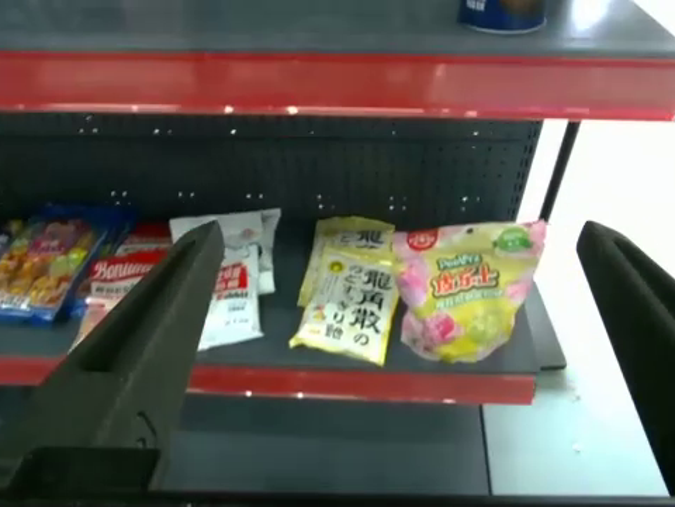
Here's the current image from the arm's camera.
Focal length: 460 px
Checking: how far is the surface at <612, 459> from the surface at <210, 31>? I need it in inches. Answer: About 44.2 in.
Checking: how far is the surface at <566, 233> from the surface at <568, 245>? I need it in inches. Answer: About 2.8 in.
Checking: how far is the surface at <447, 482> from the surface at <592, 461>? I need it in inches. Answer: About 13.9 in.
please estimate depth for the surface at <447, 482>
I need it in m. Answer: It's roughly 0.885 m from the lens.
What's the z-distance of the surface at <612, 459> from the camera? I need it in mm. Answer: 977 mm from the camera.
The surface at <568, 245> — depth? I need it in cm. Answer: About 142.5 cm from the camera.
